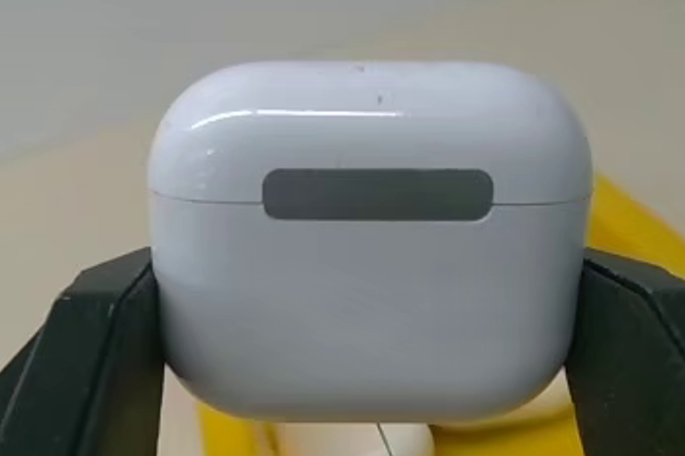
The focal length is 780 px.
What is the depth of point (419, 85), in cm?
8.2
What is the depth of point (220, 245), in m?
0.084
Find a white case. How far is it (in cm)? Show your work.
Position in the image: (370, 226)
Endpoints: (151, 241), (582, 241)
Size in pixels = 582 - 151 = 431 px
Actual size ≈ 4.8 cm
Distance = focal length * actual size / size in pixels = 780 * 4.8 / 431 = 8.7 cm
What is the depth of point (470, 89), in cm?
8.2
